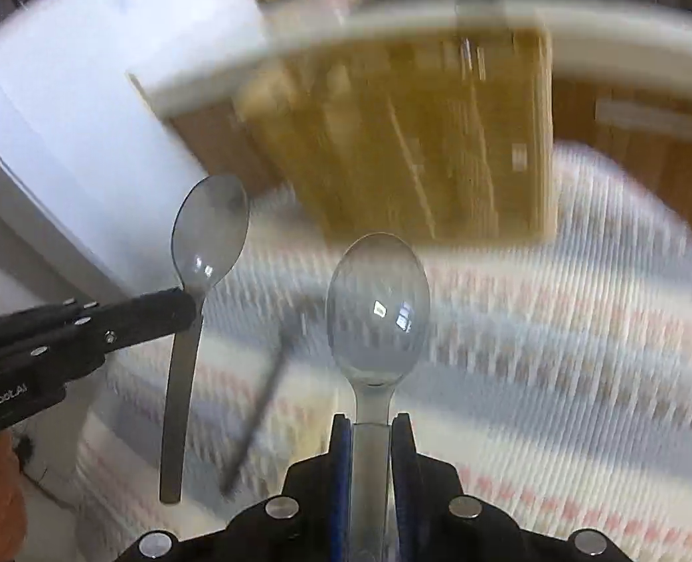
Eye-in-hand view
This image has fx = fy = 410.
**Need depth of the surface at (206, 355) from the camera.**
12.9in

**camera to the dark utensil @ (261, 405) distance pls**
10.9in

**Give me the depth of the striped cloth @ (574, 365).**
8.3in

**Report the depth value at the surface at (476, 355).**
9.4in

